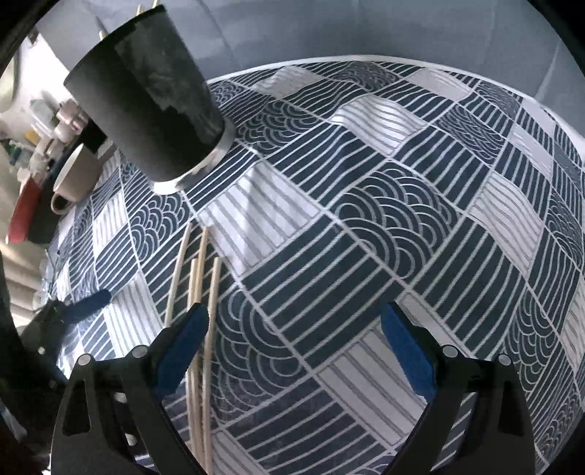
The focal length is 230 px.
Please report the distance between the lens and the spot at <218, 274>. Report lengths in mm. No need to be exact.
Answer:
Its depth is about 152 millimetres.
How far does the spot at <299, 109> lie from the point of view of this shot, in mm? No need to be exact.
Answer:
It's about 210 millimetres away.
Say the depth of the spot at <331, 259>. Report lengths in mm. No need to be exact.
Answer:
I'd say 140 millimetres.
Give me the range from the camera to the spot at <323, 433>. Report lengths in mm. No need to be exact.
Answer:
97 millimetres from the camera.
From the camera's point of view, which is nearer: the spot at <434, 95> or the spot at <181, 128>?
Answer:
Closer: the spot at <181, 128>
